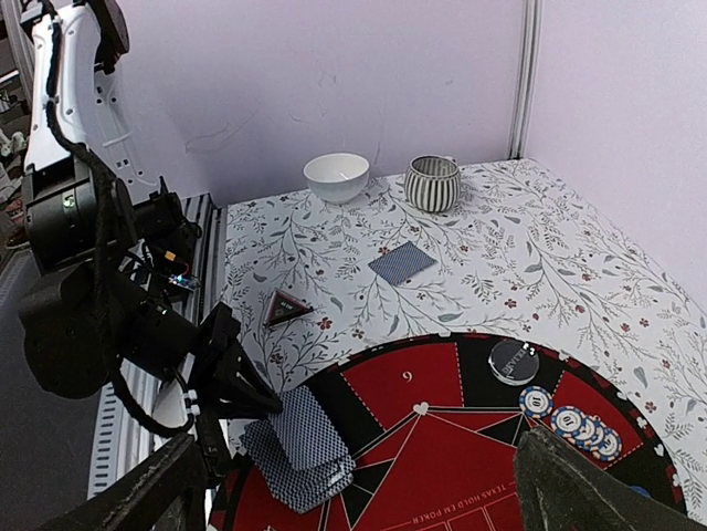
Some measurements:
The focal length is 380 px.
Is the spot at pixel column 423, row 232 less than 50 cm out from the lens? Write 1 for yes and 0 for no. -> 0
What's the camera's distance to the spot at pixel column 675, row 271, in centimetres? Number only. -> 47.4
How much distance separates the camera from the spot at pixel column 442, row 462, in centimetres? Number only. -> 32.3
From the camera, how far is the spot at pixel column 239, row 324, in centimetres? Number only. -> 31.3
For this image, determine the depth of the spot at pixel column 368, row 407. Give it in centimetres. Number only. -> 37.6
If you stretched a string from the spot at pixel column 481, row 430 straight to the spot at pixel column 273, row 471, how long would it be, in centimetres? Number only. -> 20.8
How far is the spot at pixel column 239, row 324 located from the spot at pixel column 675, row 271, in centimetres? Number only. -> 66.0
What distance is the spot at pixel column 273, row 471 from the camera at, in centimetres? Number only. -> 30.3
